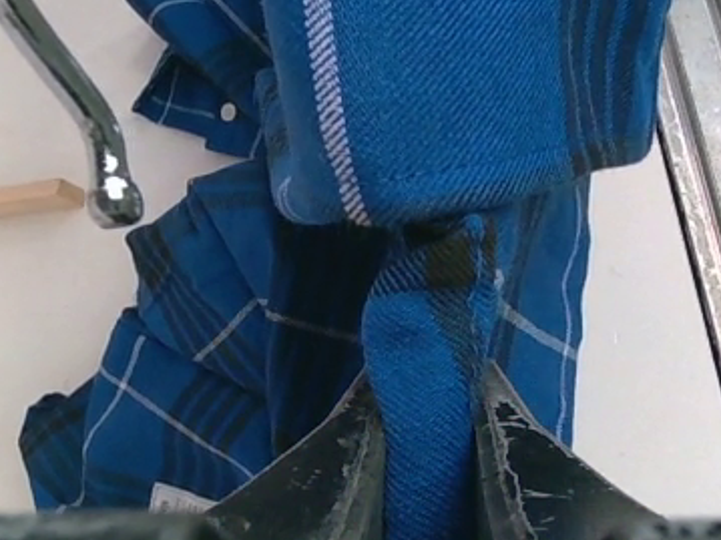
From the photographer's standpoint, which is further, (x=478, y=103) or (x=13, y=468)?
(x=13, y=468)

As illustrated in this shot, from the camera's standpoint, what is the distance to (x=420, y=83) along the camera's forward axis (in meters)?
0.107

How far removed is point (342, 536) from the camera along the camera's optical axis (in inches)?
2.80

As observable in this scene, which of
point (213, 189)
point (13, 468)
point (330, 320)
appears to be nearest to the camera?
point (330, 320)

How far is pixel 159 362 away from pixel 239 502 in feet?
1.040

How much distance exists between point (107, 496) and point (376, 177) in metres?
0.350

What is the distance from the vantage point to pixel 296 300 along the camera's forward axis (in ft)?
1.028

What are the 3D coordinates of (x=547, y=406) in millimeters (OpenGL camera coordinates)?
(40, -30, -166)

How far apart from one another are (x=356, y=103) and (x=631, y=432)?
30.8cm

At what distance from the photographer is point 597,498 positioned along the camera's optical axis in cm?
8.0

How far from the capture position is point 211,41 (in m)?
0.506

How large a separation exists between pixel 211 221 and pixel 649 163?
0.737 feet

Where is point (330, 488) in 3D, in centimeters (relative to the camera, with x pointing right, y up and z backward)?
(-0.3, -2.4, -8.6)

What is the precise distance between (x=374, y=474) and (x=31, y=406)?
0.427 metres

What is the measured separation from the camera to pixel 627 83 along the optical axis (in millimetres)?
124

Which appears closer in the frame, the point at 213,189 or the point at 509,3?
the point at 509,3

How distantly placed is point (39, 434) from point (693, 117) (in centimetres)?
39.7

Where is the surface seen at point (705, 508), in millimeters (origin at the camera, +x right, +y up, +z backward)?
(159, -111, -344)

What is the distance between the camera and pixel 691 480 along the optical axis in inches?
13.75

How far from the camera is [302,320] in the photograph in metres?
0.313

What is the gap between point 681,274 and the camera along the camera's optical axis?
14.84 inches

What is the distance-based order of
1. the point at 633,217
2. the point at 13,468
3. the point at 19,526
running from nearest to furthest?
1. the point at 19,526
2. the point at 633,217
3. the point at 13,468

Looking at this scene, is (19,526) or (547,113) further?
(547,113)
